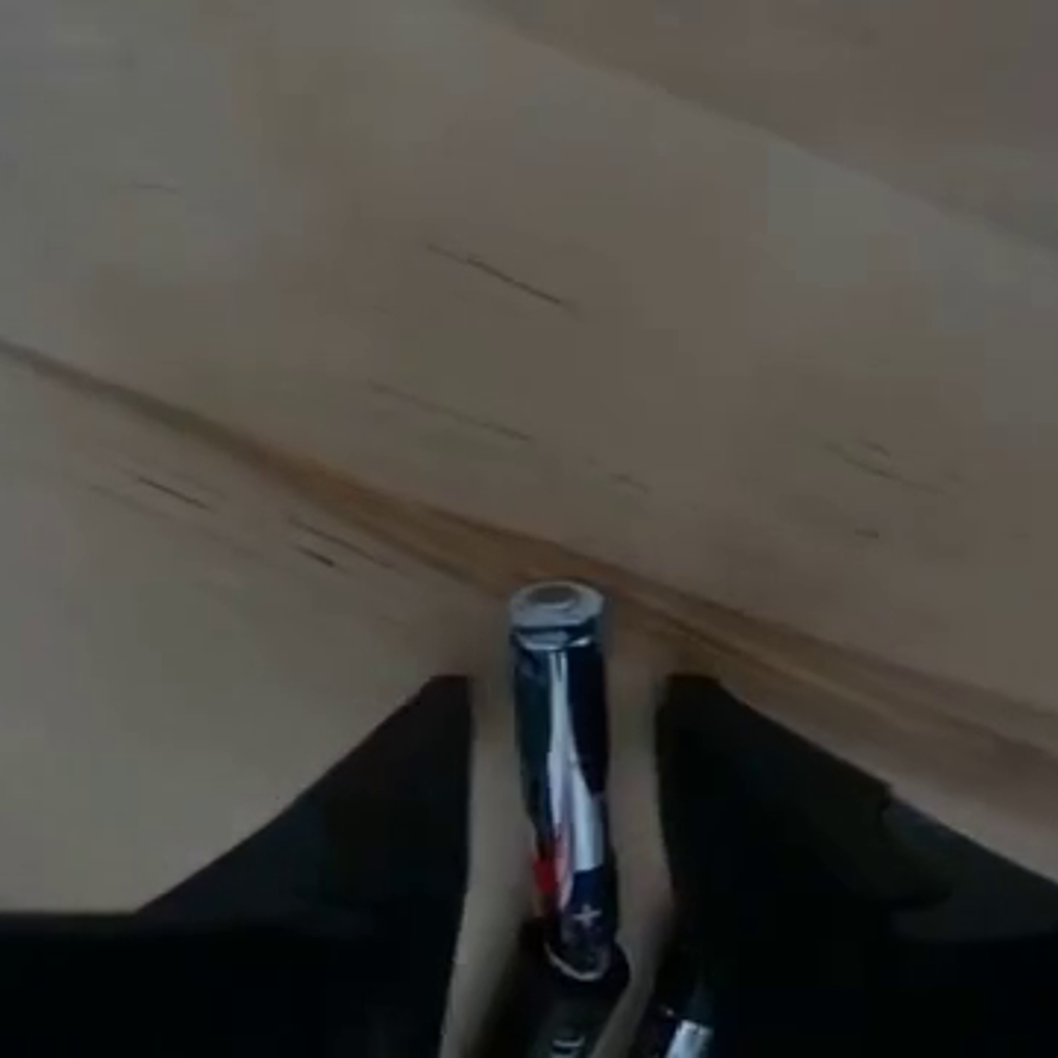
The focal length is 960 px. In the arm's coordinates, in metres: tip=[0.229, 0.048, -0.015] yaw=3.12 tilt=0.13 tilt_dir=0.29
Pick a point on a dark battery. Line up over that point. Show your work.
Dark battery: pixel (556, 721)
Going straight down, the gripper lands at: (568, 696)
Error right in the image: about -0.001 m
Error up in the image: about 0.004 m
Image right, in the arm's axes = (cos(yaw), sin(yaw)) = (cos(3.12), sin(3.12)) = (-1.000, 0.022)
Image up, in the arm's axes = (-sin(yaw), cos(yaw)) = (-0.022, -1.000)
Move = error right * image right + error up * image up = -0.001 * (-1.000, 0.022) + 0.004 * (-0.022, -1.000) = (0.001, -0.004) m
Goal = tip + move = (0.229, 0.048) + (0.001, -0.004) = (0.230, 0.044) m
Distance to move = sqrt(0.001^2 + (-0.004)^2) = 0.004 m
Already lined up (within 0.02 m)? 0.004 < 0.02, so yes
